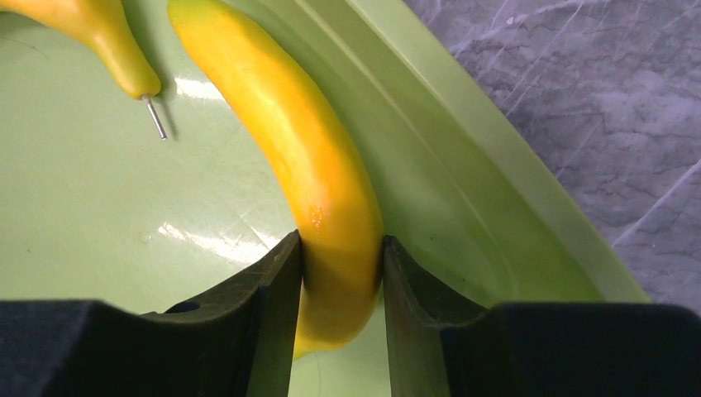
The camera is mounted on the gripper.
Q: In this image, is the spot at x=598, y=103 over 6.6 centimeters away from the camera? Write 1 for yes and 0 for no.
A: 1
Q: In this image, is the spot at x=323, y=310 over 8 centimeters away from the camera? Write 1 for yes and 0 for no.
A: 1
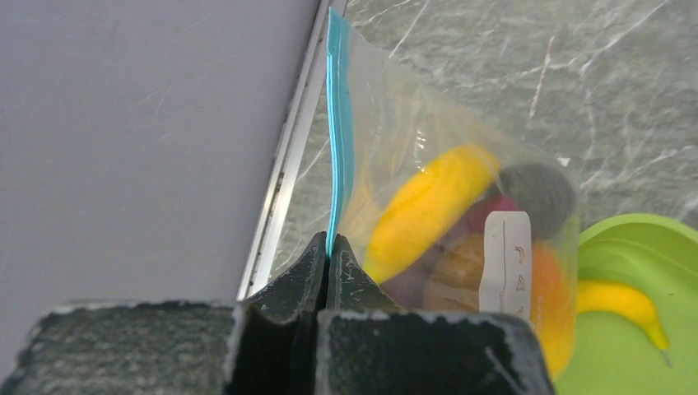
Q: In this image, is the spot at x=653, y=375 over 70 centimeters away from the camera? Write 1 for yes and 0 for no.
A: 0
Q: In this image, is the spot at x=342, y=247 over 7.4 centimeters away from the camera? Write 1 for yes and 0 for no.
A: 1
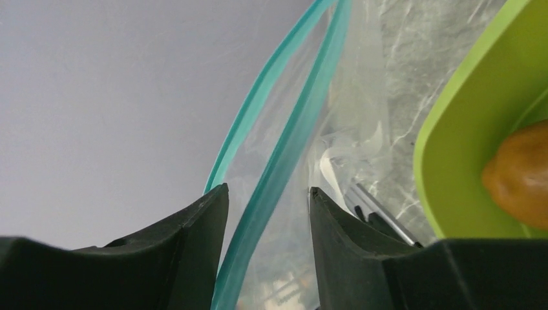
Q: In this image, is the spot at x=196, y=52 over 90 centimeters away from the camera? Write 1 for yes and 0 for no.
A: 0
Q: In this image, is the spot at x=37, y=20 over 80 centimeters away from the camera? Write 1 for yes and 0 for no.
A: 0
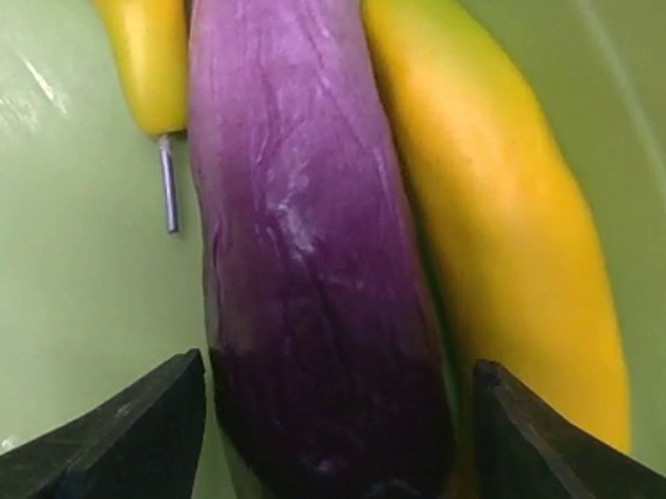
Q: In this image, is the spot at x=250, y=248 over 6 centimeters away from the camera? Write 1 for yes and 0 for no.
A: 1
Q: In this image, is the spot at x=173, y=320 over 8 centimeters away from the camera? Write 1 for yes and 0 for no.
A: 1
